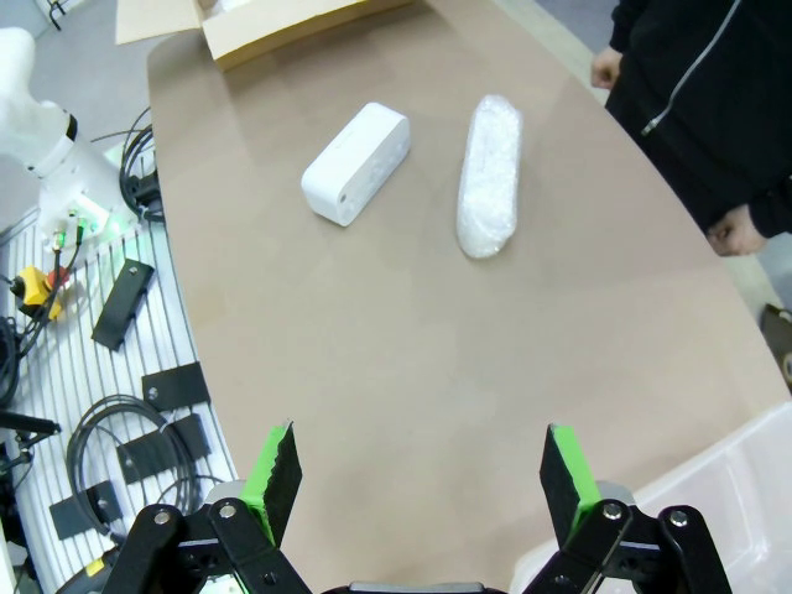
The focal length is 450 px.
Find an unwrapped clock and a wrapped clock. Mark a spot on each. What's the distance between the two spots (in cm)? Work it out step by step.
Unwrapped clock: pixel (357, 162), depth: about 43.7 cm
Wrapped clock: pixel (489, 177), depth: about 41.1 cm
Difference across the image: about 13.1 cm
Depth difference = 43.7 - 41.1 = 2.6 cm
Straight-line distance = sqrt(difference across the image^2 + depth difference^2) = sqrt(13.1^2 + 2.6^2) = 13.4 cm
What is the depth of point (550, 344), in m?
0.431
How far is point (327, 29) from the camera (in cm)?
62.9
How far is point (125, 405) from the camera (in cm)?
55.5
